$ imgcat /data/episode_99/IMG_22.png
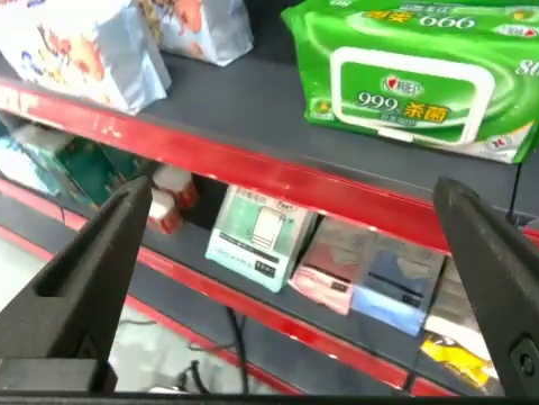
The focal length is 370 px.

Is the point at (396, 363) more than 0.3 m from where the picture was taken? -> yes
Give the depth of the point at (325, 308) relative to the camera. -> 0.675 m
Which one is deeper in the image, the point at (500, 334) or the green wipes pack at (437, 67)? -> the green wipes pack at (437, 67)
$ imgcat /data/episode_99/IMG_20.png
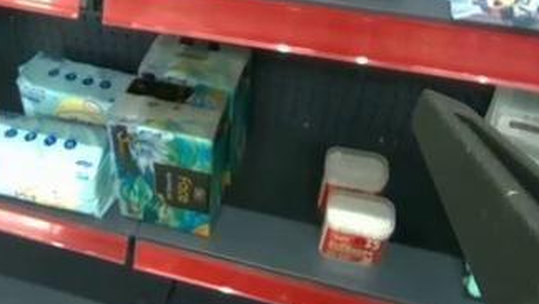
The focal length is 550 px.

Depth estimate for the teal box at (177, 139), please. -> 0.623 m
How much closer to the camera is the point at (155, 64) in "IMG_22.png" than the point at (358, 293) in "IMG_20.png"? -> 0.310 m
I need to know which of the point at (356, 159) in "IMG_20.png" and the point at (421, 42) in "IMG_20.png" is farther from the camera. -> the point at (356, 159) in "IMG_20.png"
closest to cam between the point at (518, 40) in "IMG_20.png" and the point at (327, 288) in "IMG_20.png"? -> the point at (518, 40) in "IMG_20.png"
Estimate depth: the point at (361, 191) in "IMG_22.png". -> 0.309 m
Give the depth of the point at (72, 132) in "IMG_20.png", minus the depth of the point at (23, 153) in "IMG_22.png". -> -0.186 m
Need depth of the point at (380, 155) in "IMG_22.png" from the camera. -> 0.326 m
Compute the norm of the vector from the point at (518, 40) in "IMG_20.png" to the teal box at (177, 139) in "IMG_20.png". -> 0.346 m
